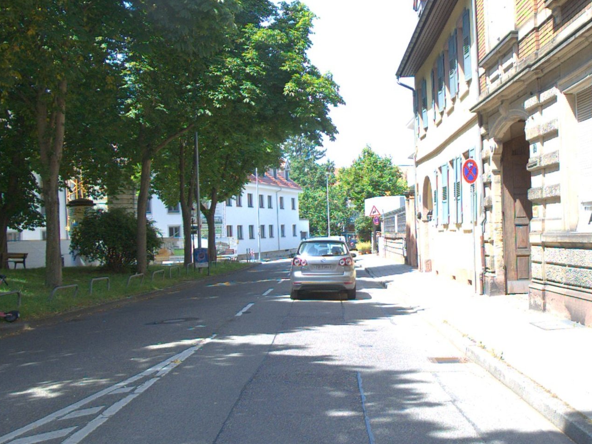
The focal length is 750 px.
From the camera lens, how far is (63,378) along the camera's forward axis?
932 centimetres

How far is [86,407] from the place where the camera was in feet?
23.8

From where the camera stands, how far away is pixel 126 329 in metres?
14.7

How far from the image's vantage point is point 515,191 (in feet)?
56.2

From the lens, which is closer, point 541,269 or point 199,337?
point 199,337

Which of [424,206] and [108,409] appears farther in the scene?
[424,206]

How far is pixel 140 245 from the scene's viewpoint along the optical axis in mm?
32061

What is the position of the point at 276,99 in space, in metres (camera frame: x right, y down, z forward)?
(-0.79, -4.73, 30.55)

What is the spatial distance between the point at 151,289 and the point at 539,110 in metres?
16.9

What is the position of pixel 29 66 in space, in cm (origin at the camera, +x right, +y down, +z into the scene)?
(-669, -374, 1961)

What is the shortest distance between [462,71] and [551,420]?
15.8m

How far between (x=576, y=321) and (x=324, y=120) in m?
20.3

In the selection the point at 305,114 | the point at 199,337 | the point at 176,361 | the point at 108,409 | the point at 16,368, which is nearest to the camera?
the point at 108,409

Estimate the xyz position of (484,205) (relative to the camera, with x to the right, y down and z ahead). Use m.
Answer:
(4.48, -0.39, 17.55)

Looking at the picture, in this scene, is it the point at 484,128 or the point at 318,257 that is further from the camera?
the point at 318,257

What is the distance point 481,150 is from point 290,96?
41.9 ft

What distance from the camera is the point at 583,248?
448 inches

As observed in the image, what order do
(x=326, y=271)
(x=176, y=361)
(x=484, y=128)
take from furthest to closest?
(x=326, y=271)
(x=484, y=128)
(x=176, y=361)

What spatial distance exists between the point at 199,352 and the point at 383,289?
1481 centimetres

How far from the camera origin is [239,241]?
6844 cm

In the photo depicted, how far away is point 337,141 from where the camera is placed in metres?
31.7

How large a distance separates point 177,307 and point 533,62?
11.1 metres

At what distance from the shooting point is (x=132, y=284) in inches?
1118
